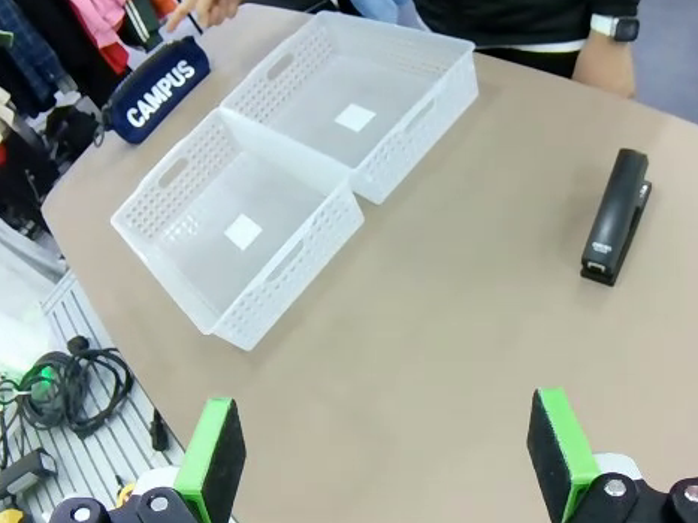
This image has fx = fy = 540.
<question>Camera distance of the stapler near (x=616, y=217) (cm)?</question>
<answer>Approximately 42cm</answer>
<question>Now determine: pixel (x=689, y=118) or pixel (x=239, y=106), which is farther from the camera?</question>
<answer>Pixel (x=689, y=118)</answer>
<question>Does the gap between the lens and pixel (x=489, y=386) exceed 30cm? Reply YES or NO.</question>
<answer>YES</answer>
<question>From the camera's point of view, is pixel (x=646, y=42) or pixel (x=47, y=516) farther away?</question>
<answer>Pixel (x=646, y=42)</answer>
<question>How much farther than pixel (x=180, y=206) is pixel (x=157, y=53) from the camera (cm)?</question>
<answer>Approximately 16cm</answer>
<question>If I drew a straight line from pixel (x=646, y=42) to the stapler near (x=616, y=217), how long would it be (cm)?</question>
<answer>Approximately 178cm</answer>
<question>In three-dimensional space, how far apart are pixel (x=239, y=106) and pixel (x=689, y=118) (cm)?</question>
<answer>Approximately 151cm</answer>
